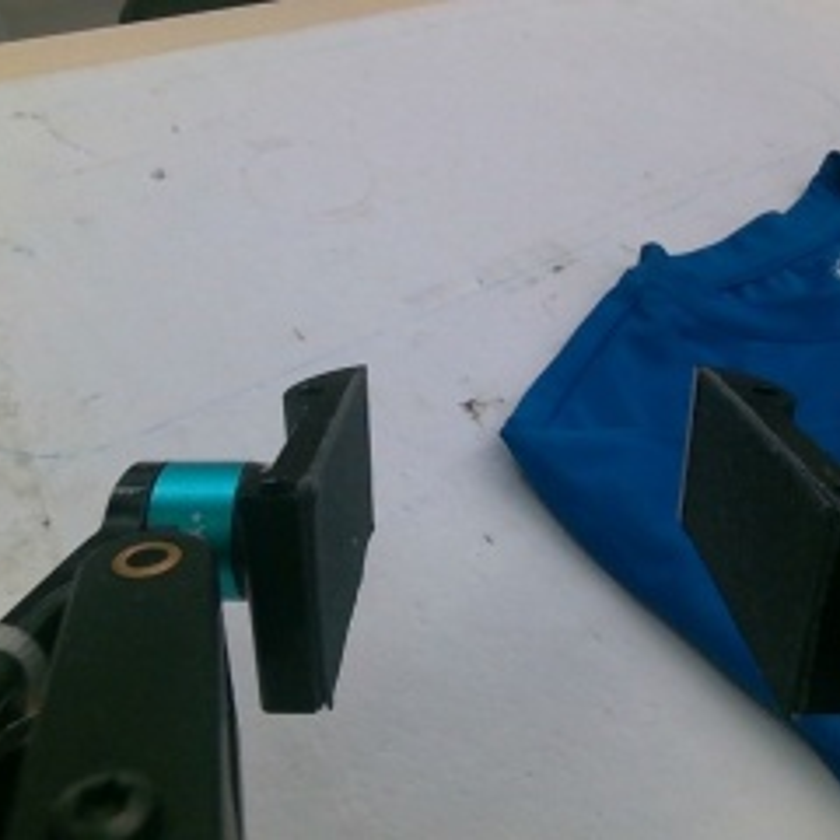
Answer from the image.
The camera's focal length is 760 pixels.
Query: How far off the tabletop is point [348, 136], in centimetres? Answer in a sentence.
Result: It's 0.0 cm up.
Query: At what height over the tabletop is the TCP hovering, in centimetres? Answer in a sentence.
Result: The tips are 7.9 cm up.
